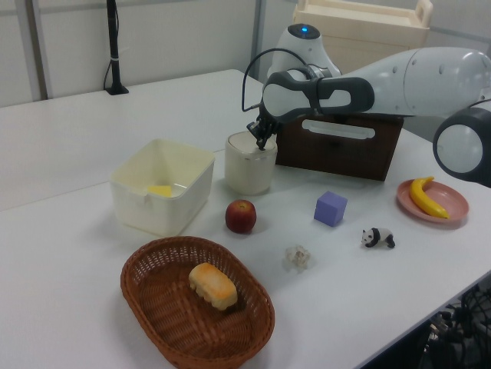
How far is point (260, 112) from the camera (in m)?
1.128
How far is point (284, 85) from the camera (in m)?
0.897
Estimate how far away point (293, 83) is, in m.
0.884
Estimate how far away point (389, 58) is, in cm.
78.5
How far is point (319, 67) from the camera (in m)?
0.948
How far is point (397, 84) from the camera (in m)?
0.756
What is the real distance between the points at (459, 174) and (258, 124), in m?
0.576
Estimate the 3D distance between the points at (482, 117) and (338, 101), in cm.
25.3
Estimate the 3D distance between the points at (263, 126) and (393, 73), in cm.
44.0
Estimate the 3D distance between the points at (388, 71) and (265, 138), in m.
0.477
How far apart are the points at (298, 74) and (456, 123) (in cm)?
36.0
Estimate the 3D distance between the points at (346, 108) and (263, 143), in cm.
42.6
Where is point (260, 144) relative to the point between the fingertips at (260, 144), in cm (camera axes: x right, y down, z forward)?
-0.1, 0.1, -1.6
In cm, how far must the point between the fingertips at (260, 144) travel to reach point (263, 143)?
2.3
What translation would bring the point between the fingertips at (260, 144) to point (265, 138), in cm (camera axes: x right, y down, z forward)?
1.0, -1.2, -4.3
